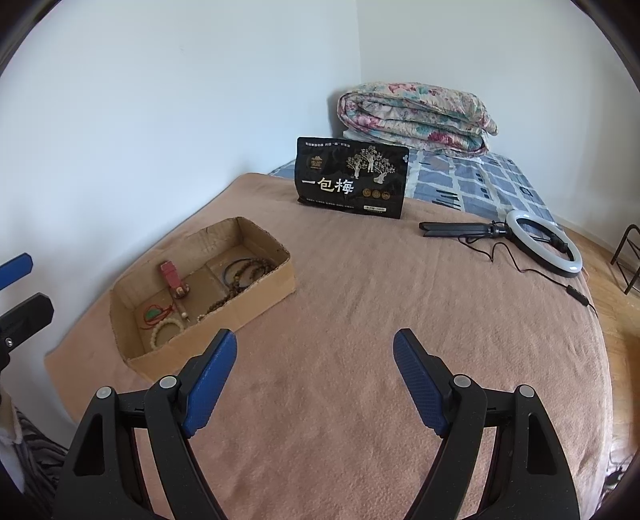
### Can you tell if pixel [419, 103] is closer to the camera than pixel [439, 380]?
no

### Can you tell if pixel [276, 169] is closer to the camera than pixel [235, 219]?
no

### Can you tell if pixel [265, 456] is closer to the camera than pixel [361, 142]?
yes

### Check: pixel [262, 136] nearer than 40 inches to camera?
yes

